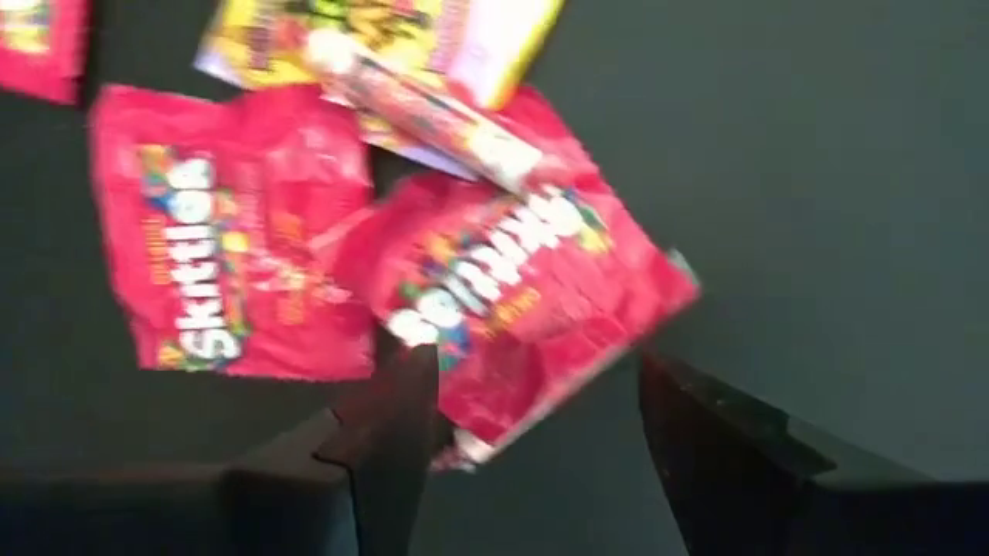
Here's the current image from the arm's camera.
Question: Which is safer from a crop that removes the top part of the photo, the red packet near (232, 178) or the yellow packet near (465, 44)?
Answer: the red packet

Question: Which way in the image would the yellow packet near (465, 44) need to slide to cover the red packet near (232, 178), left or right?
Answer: left

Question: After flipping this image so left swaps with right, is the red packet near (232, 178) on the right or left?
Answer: right

